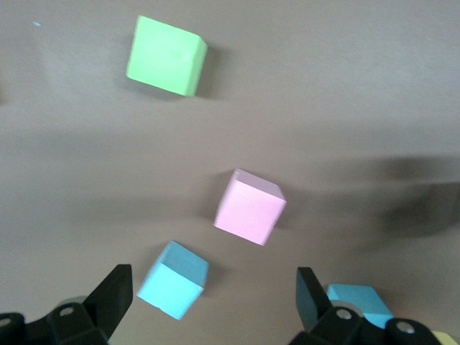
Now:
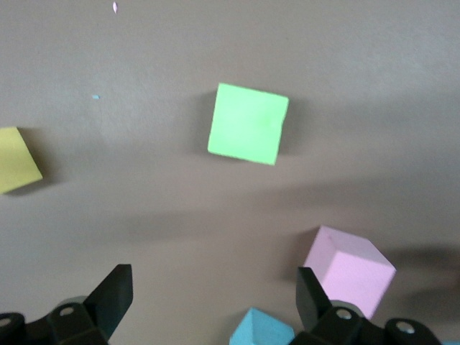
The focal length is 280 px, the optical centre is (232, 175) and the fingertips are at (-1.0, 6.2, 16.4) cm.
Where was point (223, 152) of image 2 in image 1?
[140, 79]
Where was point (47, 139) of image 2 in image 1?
out of view
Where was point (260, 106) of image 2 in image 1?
[175, 40]
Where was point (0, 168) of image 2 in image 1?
out of view
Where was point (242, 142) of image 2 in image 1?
[157, 71]
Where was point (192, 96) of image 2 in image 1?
[128, 35]
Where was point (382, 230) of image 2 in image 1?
[289, 176]
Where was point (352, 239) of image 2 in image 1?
[260, 180]
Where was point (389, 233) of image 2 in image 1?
[295, 180]
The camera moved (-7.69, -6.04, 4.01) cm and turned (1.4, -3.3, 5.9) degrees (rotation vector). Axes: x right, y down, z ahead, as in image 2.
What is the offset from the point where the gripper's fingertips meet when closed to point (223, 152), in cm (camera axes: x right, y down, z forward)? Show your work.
In image 1: (140, 79)
Lens distortion: small
Without the rotation = (140, 79) rotated by (-1.4, 3.3, -5.9) degrees = (149, 97)
Parallax in x = 149 − 223 = -74 px
Pixels from centre = 149 − 232 = -83 px
Depth = (focal length × move right − pixels from centre × move ahead) ÷ parallax = (280 × (-7.69) − (-83) × 4.01) ÷ (-74) = (-2153.2 − (-332.83)) ÷ (-74) = -1820.37 ÷ (-74) = 24.6 cm
Right of the camera = (x − centre x) × depth ÷ focal length = (223 − 232) × 24.6 ÷ 280 = -0.8 cm
Down from the camera = (y − centre y) × depth ÷ focal length = (152 − 175) × 24.6 ÷ 280 = -2.0 cm
Offset = (right, down, depth) − fingertips = (-0.8, -2.0, 24.6) − (-1.0, 6.2, 16.4) = (0.2, -8.2, 8.2) cm
Is that point where the fingertips would close? no
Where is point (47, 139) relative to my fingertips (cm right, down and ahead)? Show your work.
In image 1: out of view, so can't triangulate
Estimated depth ≈ 31.3 cm
Right of the camera ≈ -21.0 cm
Down from the camera ≈ -4.1 cm
Offset = (right, down, depth) − fingertips = (-21.0, -4.1, 31.3) − (-1.0, 6.2, 16.4) = (-20.0, -10.3, 14.9) cm
Is that point where the fingertips would close? no
